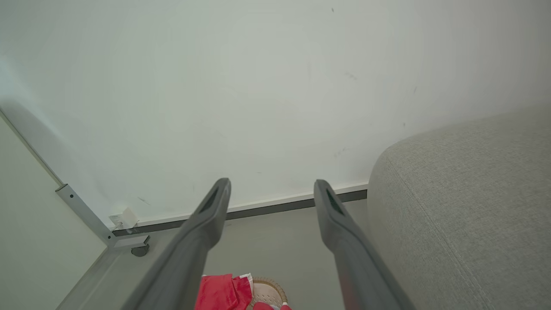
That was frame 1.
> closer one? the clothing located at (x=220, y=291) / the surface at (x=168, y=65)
clothing located at (x=220, y=291)
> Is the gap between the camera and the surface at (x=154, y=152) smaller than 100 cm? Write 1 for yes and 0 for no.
1
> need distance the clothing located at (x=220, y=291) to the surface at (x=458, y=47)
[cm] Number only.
81.3
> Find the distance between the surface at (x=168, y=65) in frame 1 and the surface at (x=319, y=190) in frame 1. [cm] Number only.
67.6
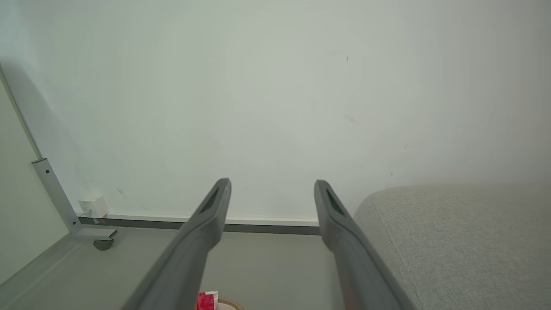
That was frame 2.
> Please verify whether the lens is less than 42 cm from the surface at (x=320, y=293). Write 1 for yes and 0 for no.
0
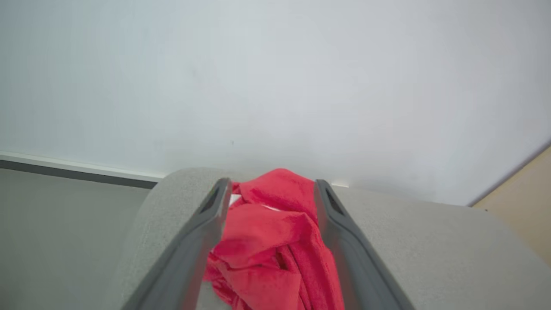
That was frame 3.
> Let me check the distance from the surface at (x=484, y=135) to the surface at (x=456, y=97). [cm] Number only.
18.7
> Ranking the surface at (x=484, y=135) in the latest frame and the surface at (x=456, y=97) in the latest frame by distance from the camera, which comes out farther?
surface at (x=484, y=135) in the latest frame
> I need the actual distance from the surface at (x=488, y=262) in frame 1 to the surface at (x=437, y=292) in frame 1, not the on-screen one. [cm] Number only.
6.1
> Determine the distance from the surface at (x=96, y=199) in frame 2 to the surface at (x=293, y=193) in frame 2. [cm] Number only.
82.0
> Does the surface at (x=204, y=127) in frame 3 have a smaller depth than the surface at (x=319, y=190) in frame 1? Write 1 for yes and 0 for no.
0
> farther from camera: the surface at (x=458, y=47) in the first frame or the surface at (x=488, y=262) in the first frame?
surface at (x=458, y=47) in the first frame
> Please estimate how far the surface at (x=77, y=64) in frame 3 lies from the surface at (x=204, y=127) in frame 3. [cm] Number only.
27.7
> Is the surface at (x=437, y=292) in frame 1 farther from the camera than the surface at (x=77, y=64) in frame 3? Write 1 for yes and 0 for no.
0
